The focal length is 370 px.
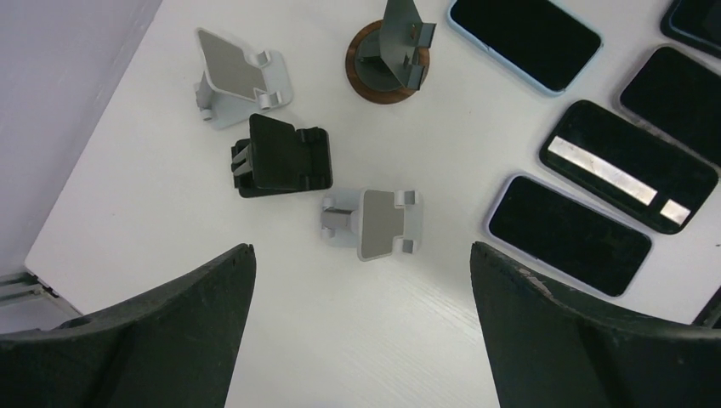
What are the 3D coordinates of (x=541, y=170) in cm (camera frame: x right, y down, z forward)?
(18.1, -3.6, 38.0)

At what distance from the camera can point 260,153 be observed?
33.2 cm

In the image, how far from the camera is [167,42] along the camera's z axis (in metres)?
0.46

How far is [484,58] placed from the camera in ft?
1.28

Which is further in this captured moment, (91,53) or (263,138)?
(91,53)

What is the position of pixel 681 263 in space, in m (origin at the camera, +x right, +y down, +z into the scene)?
(0.310, 0.057, 0.357)

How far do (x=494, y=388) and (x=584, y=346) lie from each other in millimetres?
374

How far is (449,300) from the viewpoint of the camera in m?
0.40

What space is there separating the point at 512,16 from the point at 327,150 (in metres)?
0.24

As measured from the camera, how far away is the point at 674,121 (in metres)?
0.35

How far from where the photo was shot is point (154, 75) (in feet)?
1.53

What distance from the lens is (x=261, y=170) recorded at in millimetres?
331

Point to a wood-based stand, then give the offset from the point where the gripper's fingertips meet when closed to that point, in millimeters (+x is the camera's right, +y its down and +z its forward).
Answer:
(388, 55), offset (21, -144, 159)

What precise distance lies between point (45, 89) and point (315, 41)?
0.31 meters

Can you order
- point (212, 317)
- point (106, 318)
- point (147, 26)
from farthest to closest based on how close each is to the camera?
point (147, 26)
point (212, 317)
point (106, 318)

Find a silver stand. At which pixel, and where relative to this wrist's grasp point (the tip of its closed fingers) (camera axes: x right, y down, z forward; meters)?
[373,223], offset (0.008, -0.003, 0.178)

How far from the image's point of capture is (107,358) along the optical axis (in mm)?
63

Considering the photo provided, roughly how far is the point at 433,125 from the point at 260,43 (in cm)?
22.9

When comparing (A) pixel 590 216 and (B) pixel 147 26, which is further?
(B) pixel 147 26
